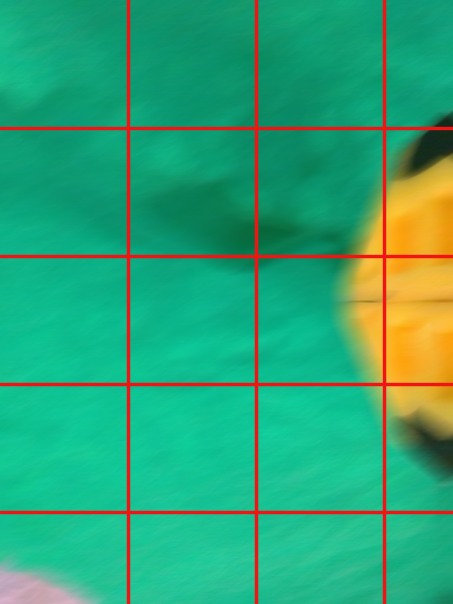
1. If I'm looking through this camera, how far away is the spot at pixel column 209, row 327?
14 centimetres from the camera.
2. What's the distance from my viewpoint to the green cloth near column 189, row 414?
About 17 centimetres.
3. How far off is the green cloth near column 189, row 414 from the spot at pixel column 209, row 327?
That's roughly 5 centimetres.
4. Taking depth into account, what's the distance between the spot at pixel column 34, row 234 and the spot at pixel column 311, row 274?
About 10 centimetres apart.
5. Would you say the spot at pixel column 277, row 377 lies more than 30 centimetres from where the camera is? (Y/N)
N
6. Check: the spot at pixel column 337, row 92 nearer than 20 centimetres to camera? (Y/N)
Y
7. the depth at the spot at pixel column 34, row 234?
I'd estimate 12 centimetres.
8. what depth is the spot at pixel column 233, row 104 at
Around 11 centimetres.
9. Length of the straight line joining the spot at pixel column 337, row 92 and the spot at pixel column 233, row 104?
Straight line: 3 centimetres.
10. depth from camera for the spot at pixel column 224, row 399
I'd estimate 17 centimetres.
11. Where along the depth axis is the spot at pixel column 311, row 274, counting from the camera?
Somewhere near 14 centimetres.
